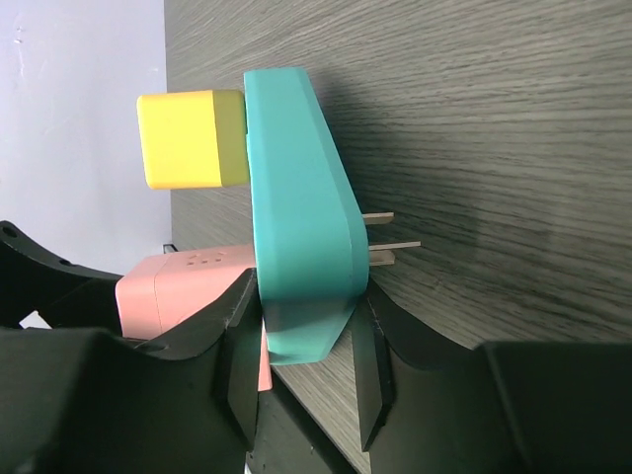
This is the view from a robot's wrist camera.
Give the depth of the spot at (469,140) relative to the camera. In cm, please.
Somewhere near 12.7 cm.
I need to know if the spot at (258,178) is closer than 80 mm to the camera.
No
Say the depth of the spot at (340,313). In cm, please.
About 12.4 cm from the camera.
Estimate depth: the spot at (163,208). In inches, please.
Looks like 24.2 in.
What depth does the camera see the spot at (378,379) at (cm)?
Depth: 8.5 cm.
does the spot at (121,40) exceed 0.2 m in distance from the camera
Yes
